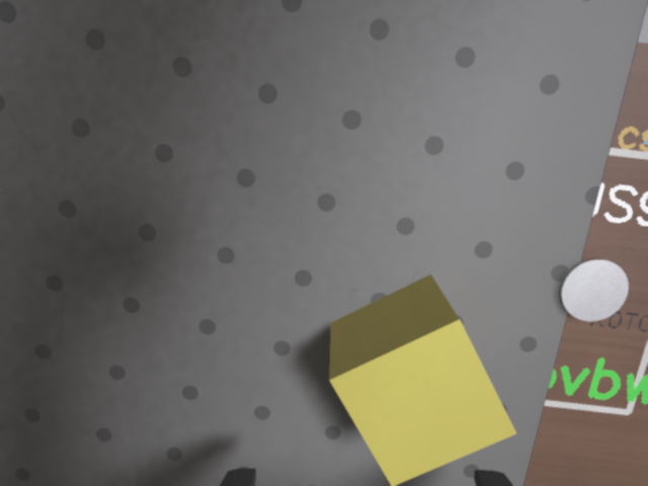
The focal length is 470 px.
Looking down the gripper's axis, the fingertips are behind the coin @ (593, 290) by 2.4 cm.
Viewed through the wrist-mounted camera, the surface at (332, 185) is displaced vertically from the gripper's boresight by 8.6 cm up.
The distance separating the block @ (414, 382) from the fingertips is 4.1 cm.
